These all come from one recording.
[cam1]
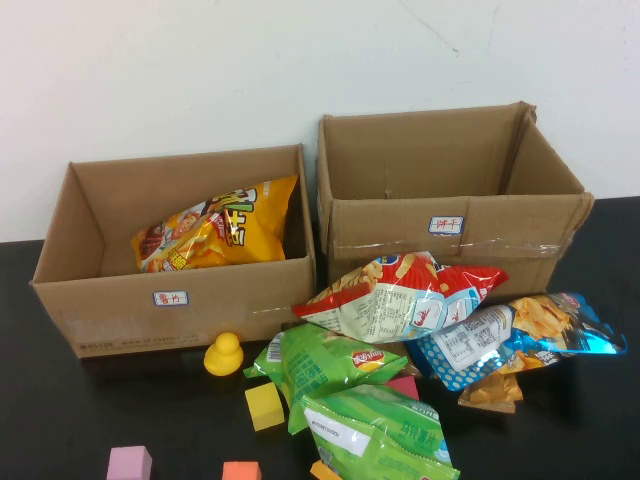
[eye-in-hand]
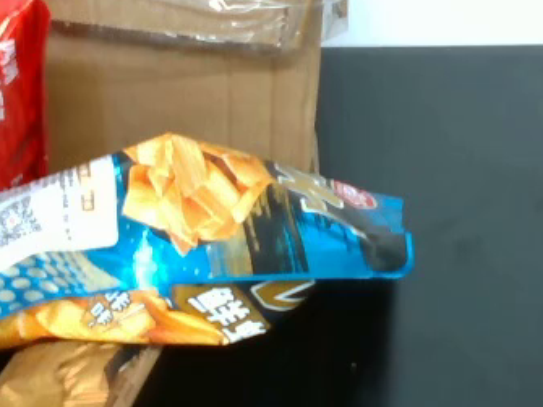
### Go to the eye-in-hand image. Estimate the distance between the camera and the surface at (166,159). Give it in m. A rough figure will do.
0.34 m.

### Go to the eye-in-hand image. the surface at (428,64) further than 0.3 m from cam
Yep.

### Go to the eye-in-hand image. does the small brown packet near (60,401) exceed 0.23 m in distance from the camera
Yep.

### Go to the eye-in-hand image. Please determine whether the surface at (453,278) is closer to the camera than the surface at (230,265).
Nope.

